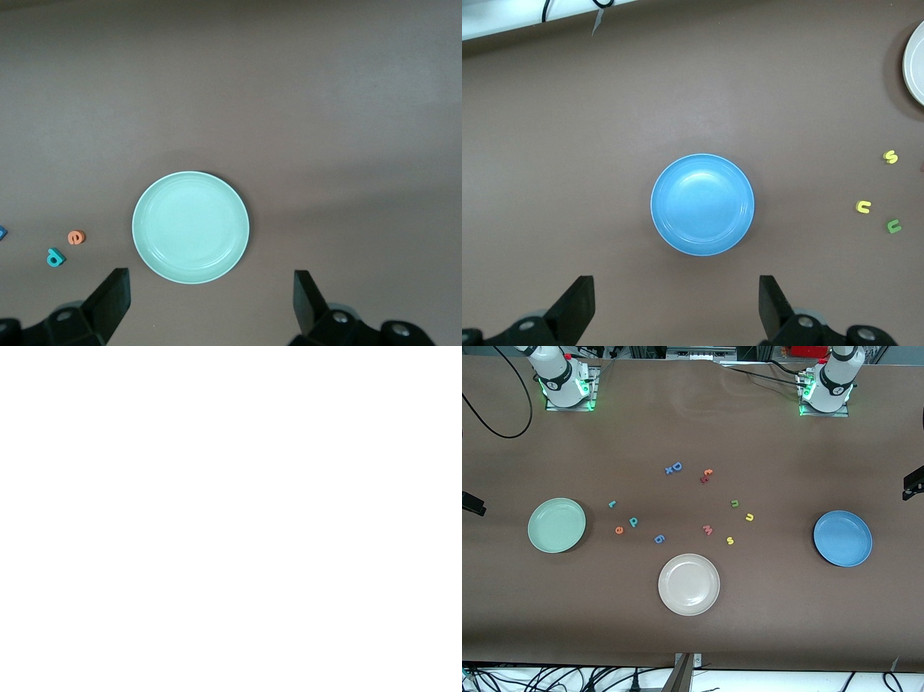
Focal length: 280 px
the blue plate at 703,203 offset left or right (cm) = 2.6 to the right
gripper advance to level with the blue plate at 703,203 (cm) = 38.7
